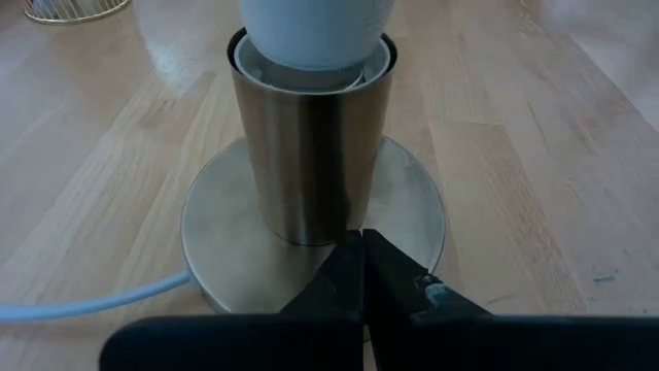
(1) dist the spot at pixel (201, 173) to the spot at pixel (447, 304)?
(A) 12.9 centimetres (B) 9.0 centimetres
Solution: (A)
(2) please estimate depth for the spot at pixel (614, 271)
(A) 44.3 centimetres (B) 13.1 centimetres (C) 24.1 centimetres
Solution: (B)
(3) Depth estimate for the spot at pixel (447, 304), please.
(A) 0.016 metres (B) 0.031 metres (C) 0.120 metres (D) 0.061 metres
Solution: (D)
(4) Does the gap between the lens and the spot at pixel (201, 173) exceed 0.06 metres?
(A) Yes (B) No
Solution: (A)
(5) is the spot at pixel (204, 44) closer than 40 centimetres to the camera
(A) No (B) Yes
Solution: (B)
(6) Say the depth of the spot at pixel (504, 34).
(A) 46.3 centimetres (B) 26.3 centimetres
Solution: (B)
